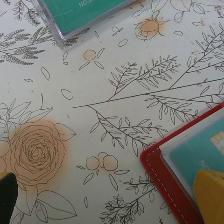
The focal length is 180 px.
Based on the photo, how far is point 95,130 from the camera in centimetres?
11.6

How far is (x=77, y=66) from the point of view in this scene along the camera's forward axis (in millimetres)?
132

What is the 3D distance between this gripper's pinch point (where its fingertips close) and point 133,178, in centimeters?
2.0

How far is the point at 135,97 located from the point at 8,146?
0.294ft

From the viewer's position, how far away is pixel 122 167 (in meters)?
0.108

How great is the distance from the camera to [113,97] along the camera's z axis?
12.3 cm

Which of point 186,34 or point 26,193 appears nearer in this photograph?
point 26,193

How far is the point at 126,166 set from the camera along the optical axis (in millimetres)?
108

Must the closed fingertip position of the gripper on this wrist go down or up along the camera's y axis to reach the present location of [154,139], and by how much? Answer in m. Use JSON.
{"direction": "up", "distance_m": 0.018}

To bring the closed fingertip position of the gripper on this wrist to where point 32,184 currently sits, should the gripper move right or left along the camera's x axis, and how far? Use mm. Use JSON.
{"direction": "left", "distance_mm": 45}

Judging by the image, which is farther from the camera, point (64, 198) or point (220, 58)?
point (220, 58)

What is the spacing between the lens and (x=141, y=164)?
0.108 meters

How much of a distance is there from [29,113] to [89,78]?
1.88 inches

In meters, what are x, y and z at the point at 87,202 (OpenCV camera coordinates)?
(-0.014, 0.052, 0.104)

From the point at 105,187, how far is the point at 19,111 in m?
0.078

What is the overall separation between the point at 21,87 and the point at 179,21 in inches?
4.95

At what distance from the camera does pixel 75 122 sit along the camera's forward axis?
0.391ft

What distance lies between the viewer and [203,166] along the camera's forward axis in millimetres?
99

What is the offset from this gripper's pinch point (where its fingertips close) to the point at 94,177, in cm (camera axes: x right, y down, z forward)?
(-0.6, 0.3, 1.4)

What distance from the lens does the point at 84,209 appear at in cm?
10.3

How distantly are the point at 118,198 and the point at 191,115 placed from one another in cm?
6.6

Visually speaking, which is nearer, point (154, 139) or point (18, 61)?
point (154, 139)

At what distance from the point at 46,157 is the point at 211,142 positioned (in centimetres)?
9.6

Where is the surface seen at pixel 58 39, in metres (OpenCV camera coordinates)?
(-0.040, -0.053, 0.133)

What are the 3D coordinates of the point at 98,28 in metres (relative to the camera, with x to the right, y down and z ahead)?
(-0.010, -0.064, 0.141)
